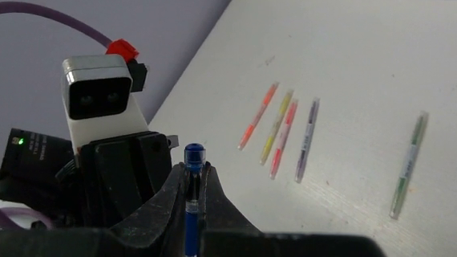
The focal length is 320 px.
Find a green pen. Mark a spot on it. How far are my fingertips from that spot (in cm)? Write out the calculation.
Where the fingertips would meet: pixel (195, 172), depth ≈ 14.9 cm
Green pen: pixel (398, 198), depth ≈ 40.8 cm
Ahead = object depth - fingertip depth = 40.8 - 14.9 = 25.9 cm
Right of the fingertips ≈ 25.6 cm
Down from the fingertips ≈ 6.7 cm
Straight-line distance = sqrt(ahead^2 + right^2 + down^2) = sqrt(25.9^2 + 25.6^2 + 6.7^2) = 37.0 cm
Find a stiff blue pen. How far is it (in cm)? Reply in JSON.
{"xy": [313, 112], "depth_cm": 54.2}
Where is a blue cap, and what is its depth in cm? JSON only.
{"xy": [194, 151], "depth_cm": 13.4}
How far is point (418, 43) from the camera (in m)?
0.480
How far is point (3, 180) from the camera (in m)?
0.256
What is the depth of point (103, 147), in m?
0.212
